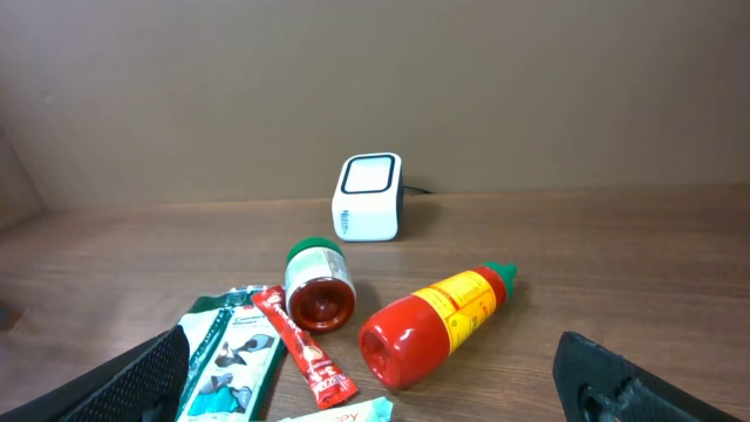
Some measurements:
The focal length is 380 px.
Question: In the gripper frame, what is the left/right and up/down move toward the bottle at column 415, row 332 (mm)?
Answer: 31 mm to the right, 125 mm down.

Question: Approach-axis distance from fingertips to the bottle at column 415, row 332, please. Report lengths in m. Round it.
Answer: 0.14 m.

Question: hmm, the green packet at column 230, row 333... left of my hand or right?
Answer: Left.

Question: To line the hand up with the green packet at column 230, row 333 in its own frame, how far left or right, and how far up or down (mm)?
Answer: 138 mm to the left, 190 mm down.

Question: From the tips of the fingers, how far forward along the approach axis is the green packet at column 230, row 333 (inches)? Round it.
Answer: 8 in.

